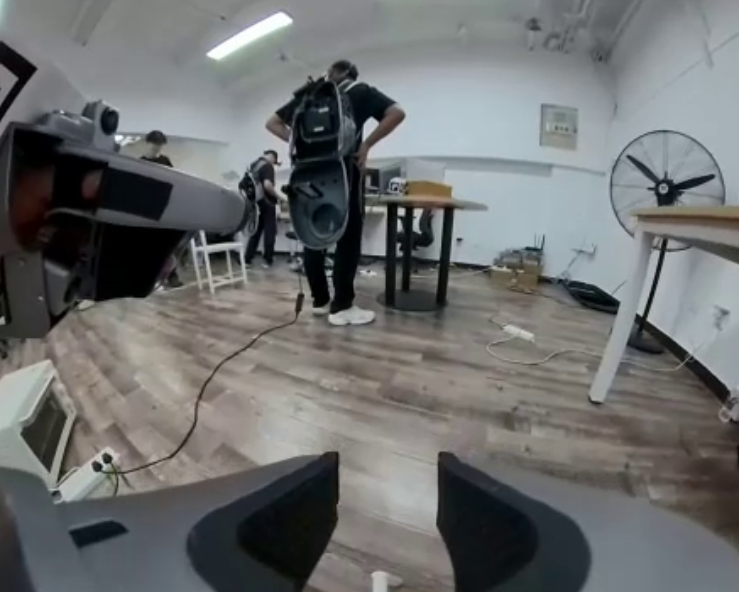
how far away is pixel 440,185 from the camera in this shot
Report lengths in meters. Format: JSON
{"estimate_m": 1.40}
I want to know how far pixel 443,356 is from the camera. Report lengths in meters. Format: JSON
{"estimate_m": 1.14}
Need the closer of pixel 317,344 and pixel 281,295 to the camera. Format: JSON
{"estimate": "pixel 317,344"}
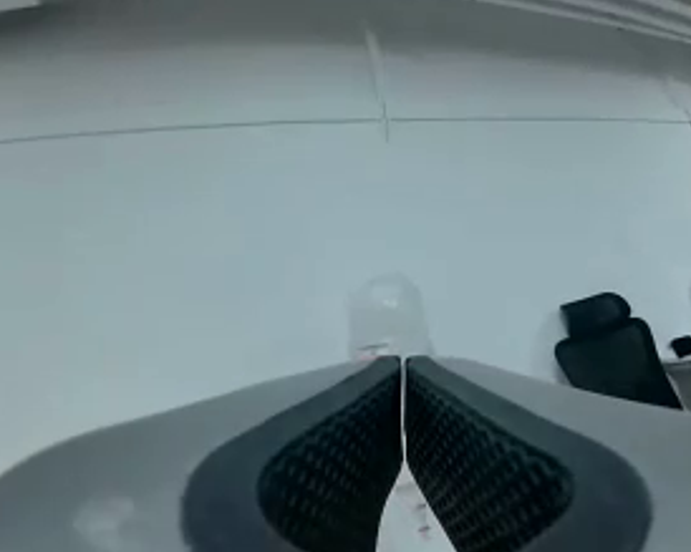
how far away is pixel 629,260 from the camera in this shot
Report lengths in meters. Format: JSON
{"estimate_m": 1.65}
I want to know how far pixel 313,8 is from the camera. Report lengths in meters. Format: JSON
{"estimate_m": 1.74}
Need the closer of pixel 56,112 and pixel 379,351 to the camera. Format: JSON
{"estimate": "pixel 379,351"}
